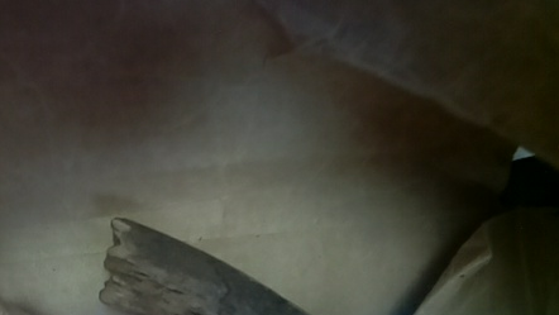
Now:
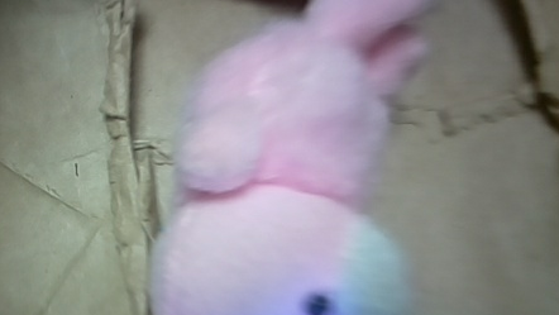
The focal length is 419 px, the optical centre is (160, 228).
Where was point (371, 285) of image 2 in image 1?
out of view
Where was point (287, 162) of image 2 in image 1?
out of view
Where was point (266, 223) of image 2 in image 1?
out of view
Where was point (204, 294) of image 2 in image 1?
out of view
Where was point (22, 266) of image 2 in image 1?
out of view
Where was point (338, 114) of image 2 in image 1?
out of view
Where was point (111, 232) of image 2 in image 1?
out of view
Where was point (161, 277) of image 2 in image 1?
out of view
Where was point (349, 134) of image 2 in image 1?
out of view
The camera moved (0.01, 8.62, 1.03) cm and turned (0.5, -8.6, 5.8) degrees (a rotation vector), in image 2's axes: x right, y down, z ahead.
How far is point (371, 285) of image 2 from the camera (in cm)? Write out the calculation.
In image 1: out of view, so can't triangulate
Depth ≈ 6.1 cm
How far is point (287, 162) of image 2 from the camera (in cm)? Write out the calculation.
In image 1: out of view, so can't triangulate
Depth ≈ 6.5 cm
